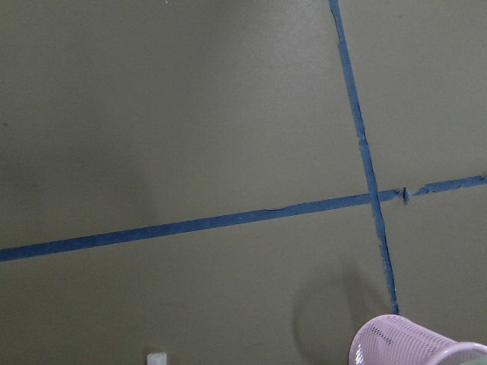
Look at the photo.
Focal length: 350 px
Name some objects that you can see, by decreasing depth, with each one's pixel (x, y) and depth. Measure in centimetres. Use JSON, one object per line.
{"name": "blue tape", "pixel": [442, 188], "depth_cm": 36.4}
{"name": "blue tape", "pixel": [352, 93], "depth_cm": 36.0}
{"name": "blue tape", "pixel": [386, 195], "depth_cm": 35.3}
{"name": "pink plastic basket", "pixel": [385, 339], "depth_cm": 30.5}
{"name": "blue tape", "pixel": [38, 249], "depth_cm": 29.5}

